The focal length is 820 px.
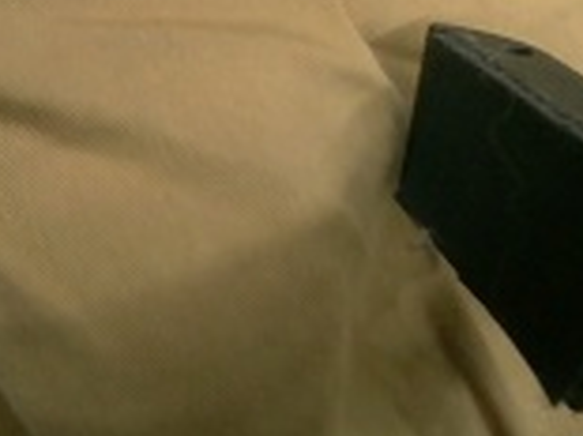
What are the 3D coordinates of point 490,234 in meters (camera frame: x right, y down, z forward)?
(0.021, 0.002, 0.099)

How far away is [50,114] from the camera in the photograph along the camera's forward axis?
0.086 metres

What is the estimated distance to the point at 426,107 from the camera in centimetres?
10.7

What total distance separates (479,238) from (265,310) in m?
0.026

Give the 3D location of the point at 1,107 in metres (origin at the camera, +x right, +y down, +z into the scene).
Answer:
(-0.031, -0.012, 0.083)

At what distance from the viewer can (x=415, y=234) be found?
0.114 metres

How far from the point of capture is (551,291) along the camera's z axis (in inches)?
3.58

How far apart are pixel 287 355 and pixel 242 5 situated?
1.65 inches

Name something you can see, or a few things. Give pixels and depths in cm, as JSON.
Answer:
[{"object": "cloth", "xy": [148, 137], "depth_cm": 9.1}]

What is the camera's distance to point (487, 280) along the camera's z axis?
100 millimetres

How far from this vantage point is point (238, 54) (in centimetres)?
9.8

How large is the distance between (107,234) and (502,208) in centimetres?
4.3

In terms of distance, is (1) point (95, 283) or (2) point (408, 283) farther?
(2) point (408, 283)

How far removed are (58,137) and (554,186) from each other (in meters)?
0.051

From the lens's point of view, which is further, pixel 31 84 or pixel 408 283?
pixel 408 283

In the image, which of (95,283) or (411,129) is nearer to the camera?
(95,283)

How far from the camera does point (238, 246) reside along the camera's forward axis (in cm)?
9.6

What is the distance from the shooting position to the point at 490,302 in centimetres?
10.0
